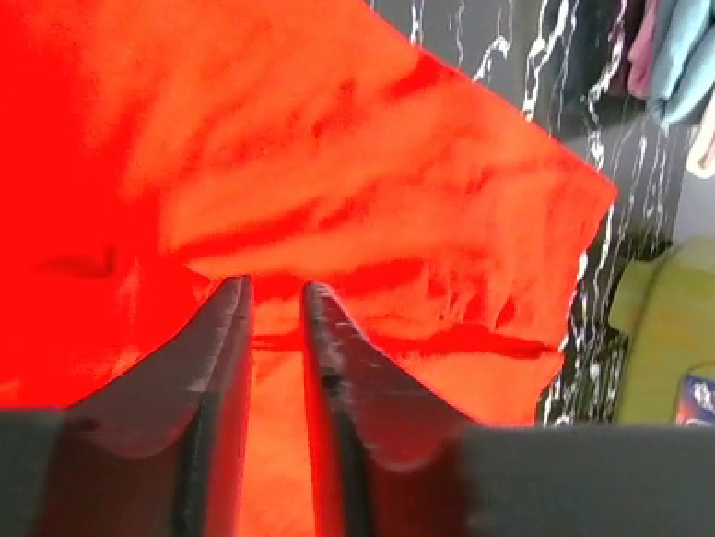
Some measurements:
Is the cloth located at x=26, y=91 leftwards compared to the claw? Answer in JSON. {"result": true}
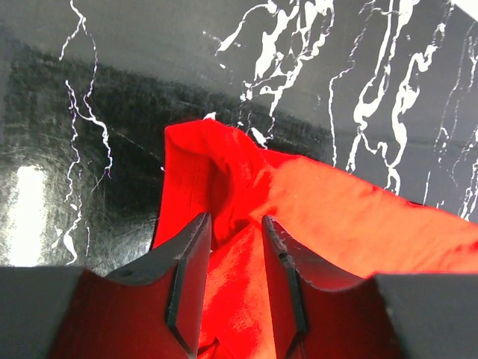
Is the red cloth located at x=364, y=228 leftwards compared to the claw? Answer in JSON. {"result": false}
